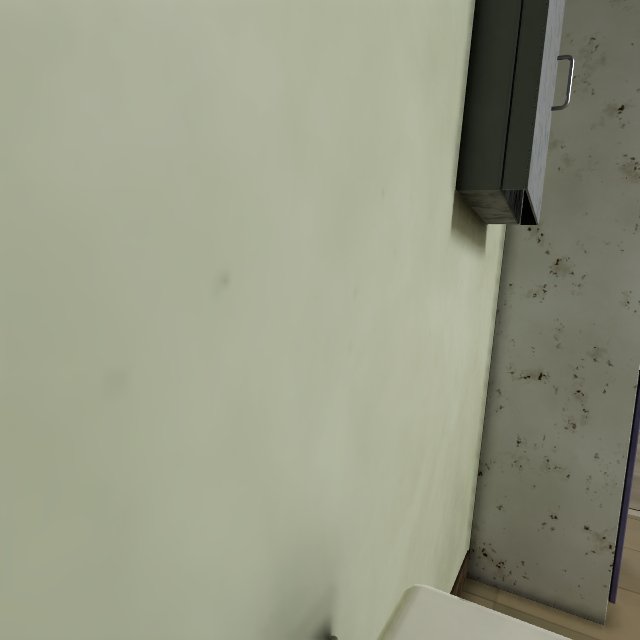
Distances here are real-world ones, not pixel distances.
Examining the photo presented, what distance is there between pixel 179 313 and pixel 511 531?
55.54 inches

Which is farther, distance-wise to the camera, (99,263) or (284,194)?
(284,194)

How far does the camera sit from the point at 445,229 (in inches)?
28.72

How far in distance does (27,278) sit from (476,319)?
3.360 feet

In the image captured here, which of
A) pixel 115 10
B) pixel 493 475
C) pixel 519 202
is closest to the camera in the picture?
pixel 115 10

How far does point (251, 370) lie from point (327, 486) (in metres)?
0.185

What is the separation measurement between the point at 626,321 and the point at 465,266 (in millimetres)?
610

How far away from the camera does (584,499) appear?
4.155 feet

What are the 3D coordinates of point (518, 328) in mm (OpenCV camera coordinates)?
(562, 24, 1334)

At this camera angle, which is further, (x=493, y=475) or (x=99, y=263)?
(x=493, y=475)

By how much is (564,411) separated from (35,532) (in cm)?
135.6

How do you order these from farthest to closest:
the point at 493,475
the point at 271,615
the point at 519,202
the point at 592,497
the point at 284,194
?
1. the point at 493,475
2. the point at 592,497
3. the point at 519,202
4. the point at 271,615
5. the point at 284,194

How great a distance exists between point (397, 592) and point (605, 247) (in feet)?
3.331

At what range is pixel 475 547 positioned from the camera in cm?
140.0

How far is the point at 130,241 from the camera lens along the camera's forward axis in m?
0.213

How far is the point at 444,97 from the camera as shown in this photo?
64.3cm

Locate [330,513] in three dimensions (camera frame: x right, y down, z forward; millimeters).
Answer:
(10, 185, 451)

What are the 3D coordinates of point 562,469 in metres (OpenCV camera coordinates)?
(0.664, 0.409, 1.289)

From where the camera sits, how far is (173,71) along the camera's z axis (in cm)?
22.4

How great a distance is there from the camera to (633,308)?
3.961ft

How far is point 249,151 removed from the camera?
0.281 m

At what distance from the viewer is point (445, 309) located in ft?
2.594
